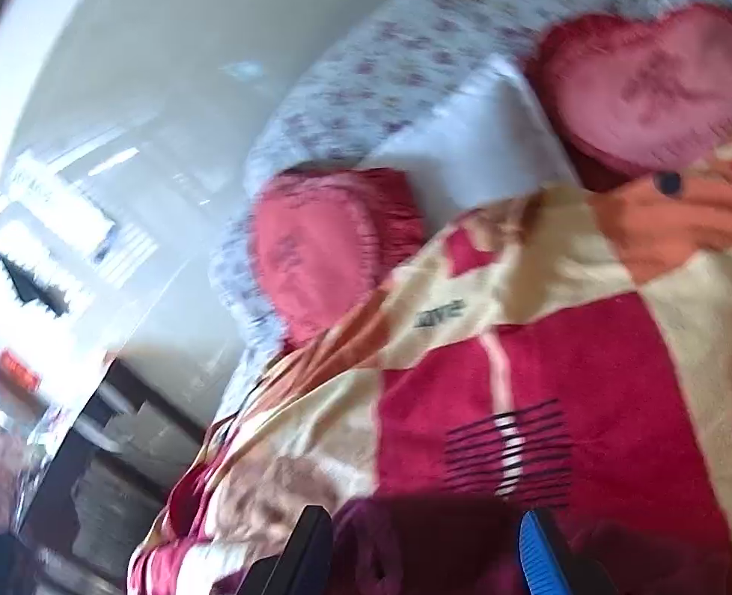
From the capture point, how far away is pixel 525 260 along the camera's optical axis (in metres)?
0.390

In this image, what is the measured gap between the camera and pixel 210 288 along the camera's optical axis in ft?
4.965

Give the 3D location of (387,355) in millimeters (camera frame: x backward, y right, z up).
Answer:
(-456, 21, -57)

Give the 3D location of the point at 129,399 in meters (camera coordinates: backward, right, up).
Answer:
(-1.704, -0.988, -0.367)

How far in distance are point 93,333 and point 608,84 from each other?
6.389ft

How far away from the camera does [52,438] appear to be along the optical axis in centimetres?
147.2

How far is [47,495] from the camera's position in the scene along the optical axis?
1.250 metres

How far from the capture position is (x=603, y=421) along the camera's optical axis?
0.835ft

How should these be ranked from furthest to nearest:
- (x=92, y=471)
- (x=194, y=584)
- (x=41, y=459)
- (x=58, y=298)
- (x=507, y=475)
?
1. (x=92, y=471)
2. (x=58, y=298)
3. (x=41, y=459)
4. (x=194, y=584)
5. (x=507, y=475)

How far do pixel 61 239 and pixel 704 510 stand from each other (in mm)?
1892

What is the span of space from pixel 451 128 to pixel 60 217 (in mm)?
1456

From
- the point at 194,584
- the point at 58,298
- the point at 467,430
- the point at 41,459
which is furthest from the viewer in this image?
the point at 58,298

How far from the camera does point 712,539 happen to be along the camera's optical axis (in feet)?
0.441

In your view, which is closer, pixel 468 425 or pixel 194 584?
pixel 468 425

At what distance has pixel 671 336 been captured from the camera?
0.810 ft

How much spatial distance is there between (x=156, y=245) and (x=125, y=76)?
0.583 metres

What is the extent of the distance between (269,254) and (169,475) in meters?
1.884

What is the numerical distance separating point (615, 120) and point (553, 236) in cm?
30.0

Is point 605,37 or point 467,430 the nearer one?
point 467,430

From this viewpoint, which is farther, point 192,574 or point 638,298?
point 192,574

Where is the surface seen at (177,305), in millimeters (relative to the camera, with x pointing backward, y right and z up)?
(-1578, -682, -4)

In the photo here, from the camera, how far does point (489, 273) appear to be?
417 mm

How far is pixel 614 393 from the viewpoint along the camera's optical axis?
25.8cm
